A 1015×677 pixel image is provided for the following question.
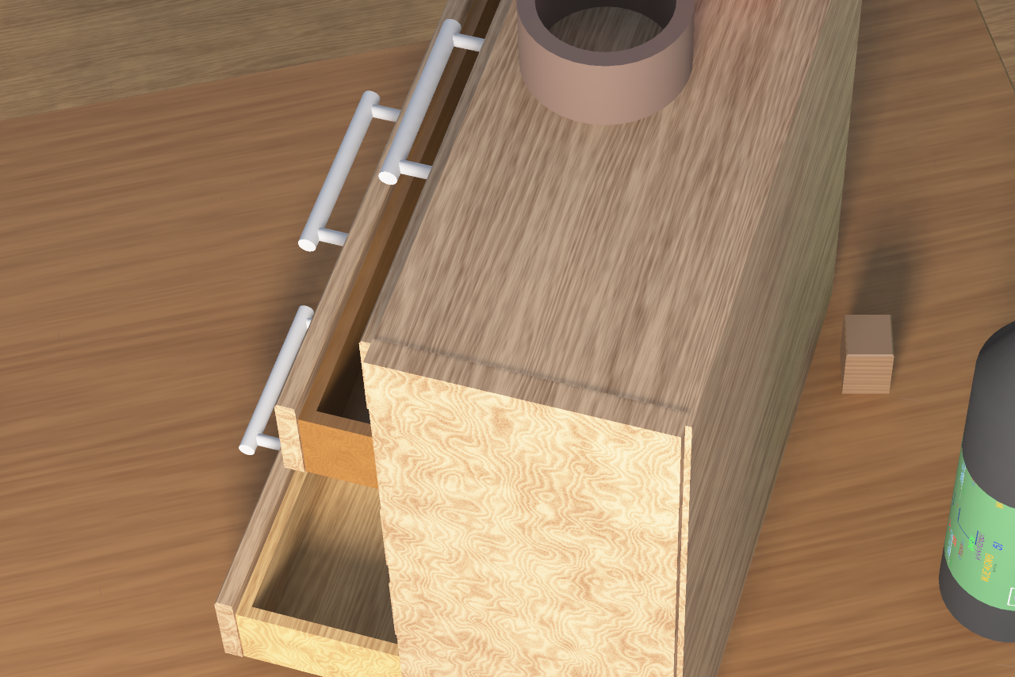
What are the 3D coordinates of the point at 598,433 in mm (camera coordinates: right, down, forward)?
(46, 48, 1453)

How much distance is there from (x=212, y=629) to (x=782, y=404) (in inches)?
15.54

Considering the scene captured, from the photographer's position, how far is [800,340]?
1.86 m

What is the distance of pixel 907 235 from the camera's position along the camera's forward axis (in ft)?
6.66

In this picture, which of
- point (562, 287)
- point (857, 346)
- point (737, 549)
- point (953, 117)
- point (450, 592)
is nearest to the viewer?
point (562, 287)

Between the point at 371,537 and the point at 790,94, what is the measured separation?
0.47 m

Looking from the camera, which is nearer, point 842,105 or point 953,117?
point 842,105

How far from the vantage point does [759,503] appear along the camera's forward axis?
184.3cm

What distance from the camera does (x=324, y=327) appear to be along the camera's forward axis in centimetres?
160.2

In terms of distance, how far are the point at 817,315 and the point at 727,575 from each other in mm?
250

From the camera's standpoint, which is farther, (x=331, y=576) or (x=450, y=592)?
(x=331, y=576)

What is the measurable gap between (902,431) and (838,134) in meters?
0.24

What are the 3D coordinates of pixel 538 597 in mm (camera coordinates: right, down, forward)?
(17, 144, 1605)

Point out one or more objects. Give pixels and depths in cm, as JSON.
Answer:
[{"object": "block", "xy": [867, 353], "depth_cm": 191.5}]

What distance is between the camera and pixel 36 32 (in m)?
3.17

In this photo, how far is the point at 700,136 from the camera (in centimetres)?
154.6

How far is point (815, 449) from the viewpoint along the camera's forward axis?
1927 millimetres

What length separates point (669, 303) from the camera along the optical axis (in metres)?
1.48
